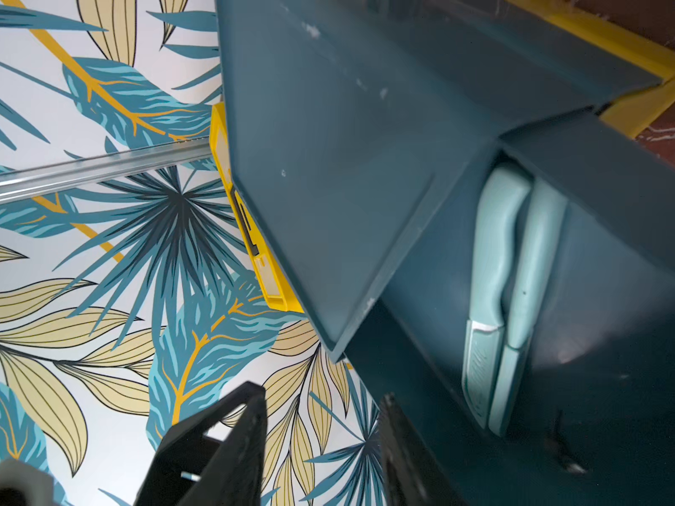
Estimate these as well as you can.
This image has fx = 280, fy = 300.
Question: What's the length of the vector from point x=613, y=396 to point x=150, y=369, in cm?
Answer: ~64.8 cm.

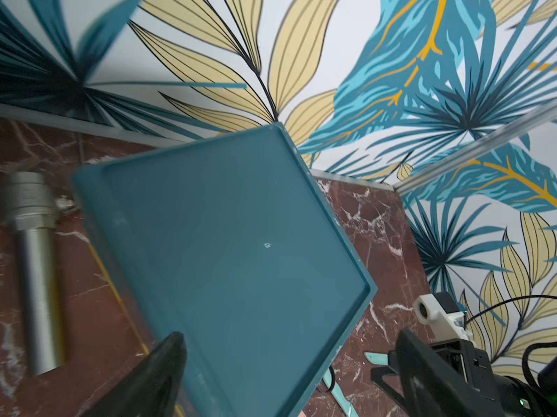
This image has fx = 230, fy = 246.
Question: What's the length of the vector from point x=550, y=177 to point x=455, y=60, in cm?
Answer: ~42.0 cm.

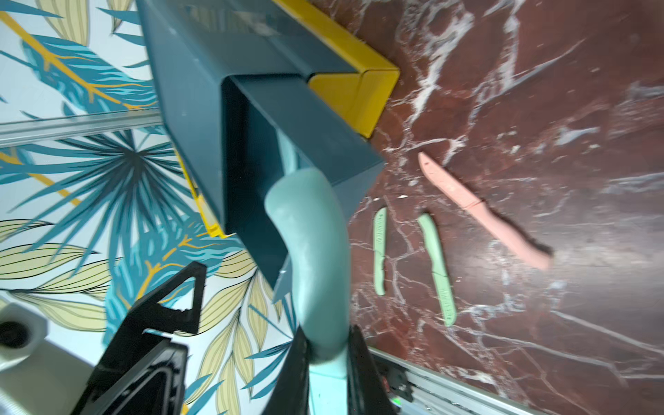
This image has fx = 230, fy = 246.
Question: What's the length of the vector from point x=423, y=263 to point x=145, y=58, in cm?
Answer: ~66.8 cm.

